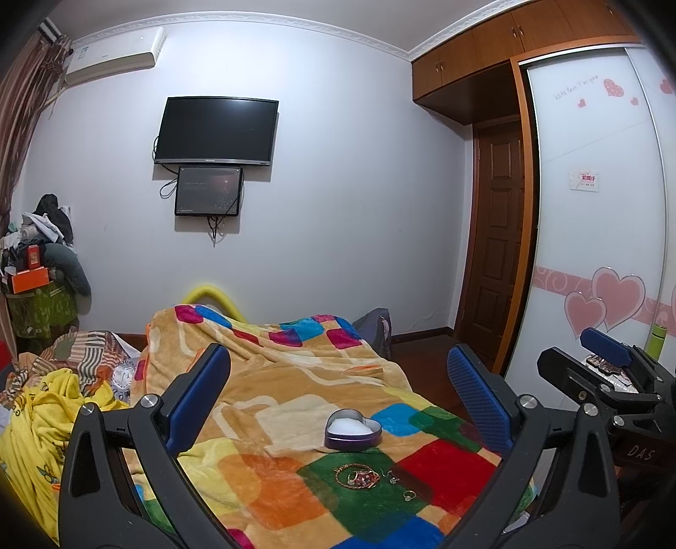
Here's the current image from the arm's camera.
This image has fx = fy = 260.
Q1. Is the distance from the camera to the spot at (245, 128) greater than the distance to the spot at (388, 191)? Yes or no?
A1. No.

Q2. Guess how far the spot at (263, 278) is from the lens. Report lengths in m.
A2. 1.59

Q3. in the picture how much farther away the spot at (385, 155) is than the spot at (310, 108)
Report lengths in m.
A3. 0.27

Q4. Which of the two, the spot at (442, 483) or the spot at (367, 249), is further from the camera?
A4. spot at (367, 249)

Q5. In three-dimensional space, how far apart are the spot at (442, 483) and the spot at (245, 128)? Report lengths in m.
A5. 1.70

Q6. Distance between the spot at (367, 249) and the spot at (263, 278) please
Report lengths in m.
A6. 0.75

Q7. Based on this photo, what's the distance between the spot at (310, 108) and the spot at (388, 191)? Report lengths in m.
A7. 0.81

